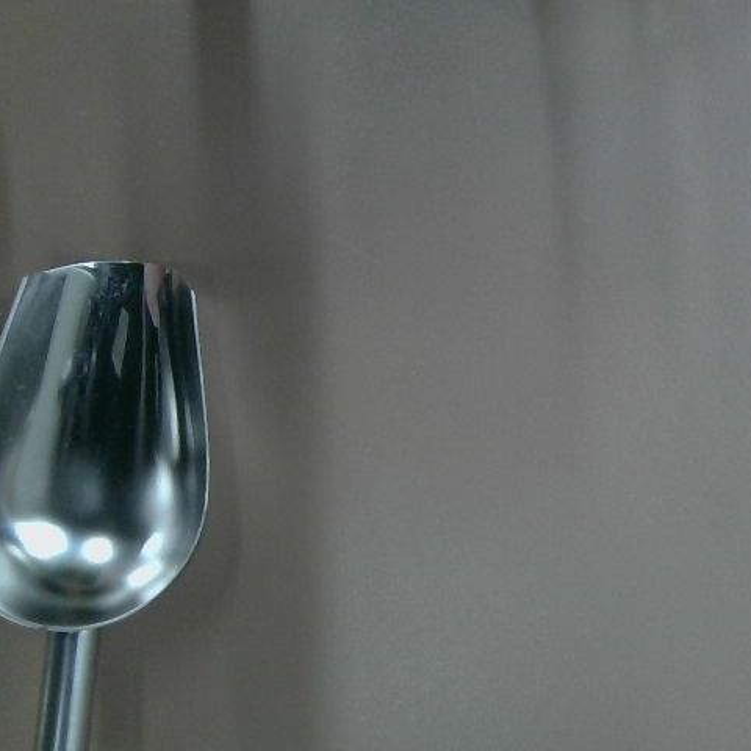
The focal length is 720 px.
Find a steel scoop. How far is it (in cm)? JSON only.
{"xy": [91, 454], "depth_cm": 28.1}
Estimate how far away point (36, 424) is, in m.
0.28
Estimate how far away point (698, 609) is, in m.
0.33
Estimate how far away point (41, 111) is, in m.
0.31
